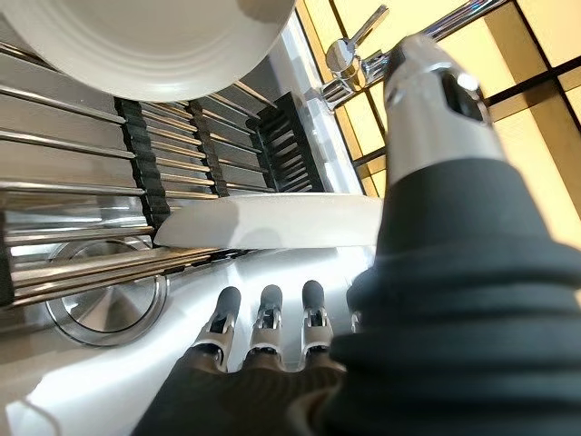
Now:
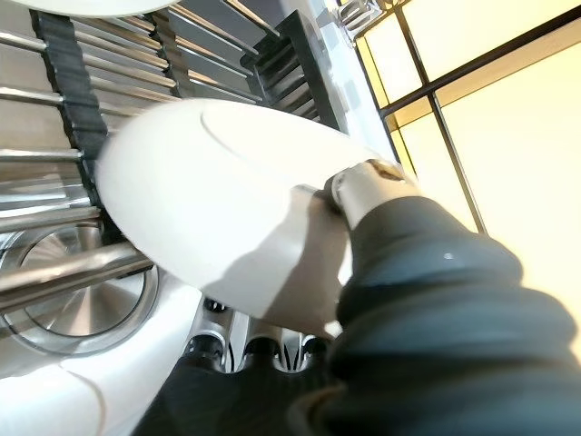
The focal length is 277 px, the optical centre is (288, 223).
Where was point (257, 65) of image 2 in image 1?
[259, 127]
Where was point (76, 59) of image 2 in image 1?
[143, 129]
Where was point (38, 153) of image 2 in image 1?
[118, 190]
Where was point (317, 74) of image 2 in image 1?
[303, 135]
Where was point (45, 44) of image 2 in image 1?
[125, 120]
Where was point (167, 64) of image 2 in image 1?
[196, 129]
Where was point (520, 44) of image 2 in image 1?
hidden
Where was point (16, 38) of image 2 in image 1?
[109, 117]
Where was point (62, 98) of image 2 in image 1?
[134, 155]
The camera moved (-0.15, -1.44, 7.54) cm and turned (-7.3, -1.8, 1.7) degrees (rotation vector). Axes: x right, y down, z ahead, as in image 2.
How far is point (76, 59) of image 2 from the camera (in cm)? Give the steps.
Same point in image 1: (143, 129)
Lens distortion: small
With the camera's turn undone = (143, 129) rotated by (7.3, 1.8, -1.7) degrees = (143, 94)
Shift in x = 143 − 76 = 67 px
Pixels from centre = 143 − 288 = -145 px
Depth = (focal length × move right − pixels from centre × move ahead) / shift = (277 × (-0.15) − (-145) × 7.54) / 67 = (-41.55 − (-1093.3)) / 67 = 1051.75 / 67 = 15.7 cm
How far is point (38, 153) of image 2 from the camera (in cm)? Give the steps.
Same point in image 1: (118, 190)
Lens distortion: small
With the camera's turn undone = (118, 190) rotated by (7.3, 1.8, -1.7) degrees = (125, 159)
Shift in x = 125 − 38 = 87 px
Pixels from centre = 125 − 288 = -163 px
Depth = (focal length × move right − pixels from centre × move ahead) / shift = (277 × (-0.15) − (-163) × 7.54) / 87 = (-41.55 − (-1229.02)) / 87 = 1187.47 / 87 = 13.6 cm
